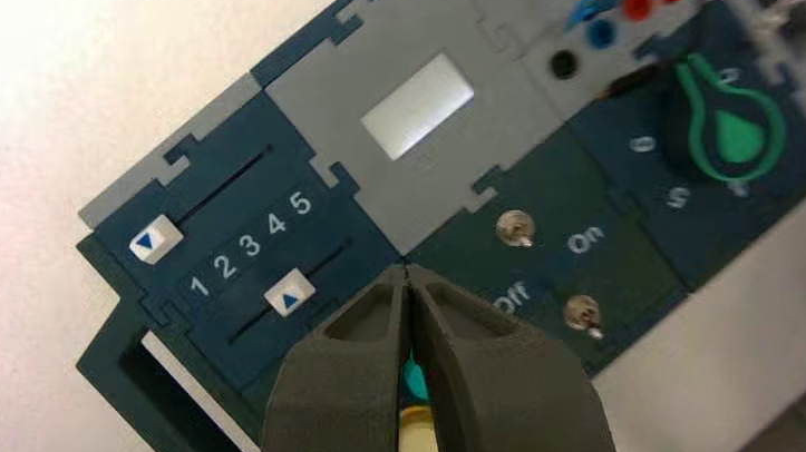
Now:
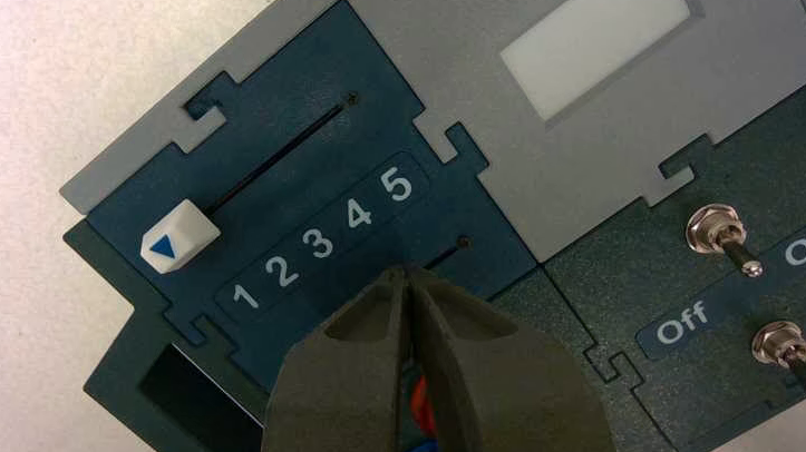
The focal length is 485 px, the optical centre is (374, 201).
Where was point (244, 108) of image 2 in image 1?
[202, 156]
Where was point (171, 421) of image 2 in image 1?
[139, 392]
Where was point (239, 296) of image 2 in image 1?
[194, 286]
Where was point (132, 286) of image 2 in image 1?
[119, 280]
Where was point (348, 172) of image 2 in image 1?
[268, 195]
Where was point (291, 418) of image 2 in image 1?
on the gripper
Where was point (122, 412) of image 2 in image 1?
[102, 385]
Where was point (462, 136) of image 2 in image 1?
[341, 170]
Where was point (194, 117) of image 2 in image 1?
[170, 162]
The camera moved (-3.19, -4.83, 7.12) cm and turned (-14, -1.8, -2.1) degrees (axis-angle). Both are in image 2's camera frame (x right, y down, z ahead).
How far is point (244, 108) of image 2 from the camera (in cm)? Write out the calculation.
In image 1: (202, 156)
Lens distortion: small
Without the rotation = (202, 156) rotated by (14, 1.8, 2.1) degrees = (214, 26)
Disparity in y = 26 - 108 = -82 px
Pixels from centre = 26 - 201 = -175 px
Depth = (focal length * move down - pixels from centre * move ahead) / disparity = (485 * (-4.83) - (-175) * 7.12) / (-82) = (-2342.55 - (-1246)) / (-82) = -1096.55 / (-82) = 13.4 cm
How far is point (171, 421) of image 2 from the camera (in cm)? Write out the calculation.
In image 1: (139, 392)
Lens distortion: small
Without the rotation = (139, 392) rotated by (14, 1.8, 2.1) degrees = (167, 256)
Disparity in y = 256 - 421 = -165 px
Pixels from centre = 256 - 201 = 55 px
Depth = (focal length * move down - pixels from centre * move ahead) / disparity = (485 * (-4.83) - 55 * 7.12) / (-165) = (-2342.55 - 391.6) / (-165) = -2734.15 / (-165) = 16.6 cm
